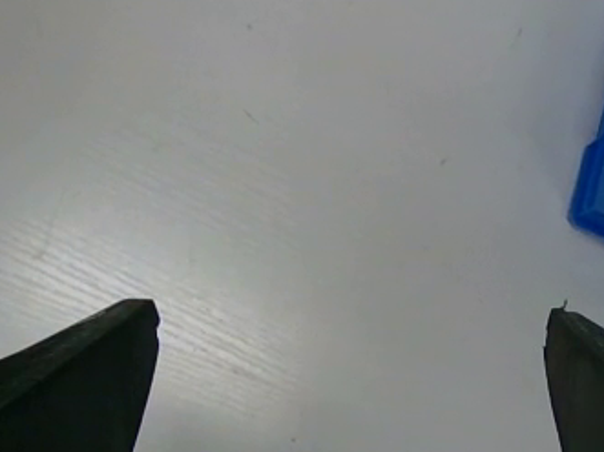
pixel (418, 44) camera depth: 44.2 cm
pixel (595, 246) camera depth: 42.3 cm
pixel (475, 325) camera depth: 40.4 cm
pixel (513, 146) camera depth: 43.3 cm
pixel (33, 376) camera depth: 10.4 cm
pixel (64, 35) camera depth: 42.1 cm
